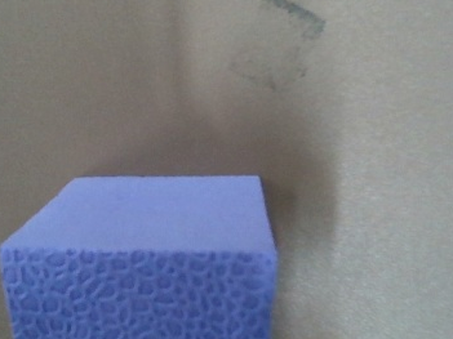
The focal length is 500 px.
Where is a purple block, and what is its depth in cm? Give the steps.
Location: (138, 279)
Opposite edges: (12, 326), (269, 326)
Apparent size = 269 - 12 = 257 px
Real size ≈ 5.5 cm
Depth = focal length · real size / apparent size = 500 · 5.5 / 257 = 10.7 cm
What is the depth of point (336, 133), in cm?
15.1
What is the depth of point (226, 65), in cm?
14.8
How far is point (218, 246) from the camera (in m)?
0.104
